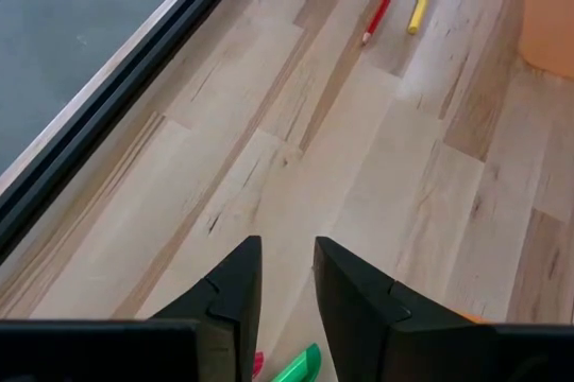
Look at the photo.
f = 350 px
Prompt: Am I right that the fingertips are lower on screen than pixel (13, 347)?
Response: No.

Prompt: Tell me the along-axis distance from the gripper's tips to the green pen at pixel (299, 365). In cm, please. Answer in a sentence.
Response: The along-axis distance from the fingertips to the green pen at pixel (299, 365) works out to 6.5 centimetres.

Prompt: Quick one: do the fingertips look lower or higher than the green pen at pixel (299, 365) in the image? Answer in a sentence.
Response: The fingertips are higher in the image.

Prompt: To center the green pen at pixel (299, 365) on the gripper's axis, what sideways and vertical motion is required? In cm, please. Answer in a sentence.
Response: The sideways and vertical offset from the gripper's axis to the green pen at pixel (299, 365) is 1.3 centimetres right and 11.6 centimetres down.

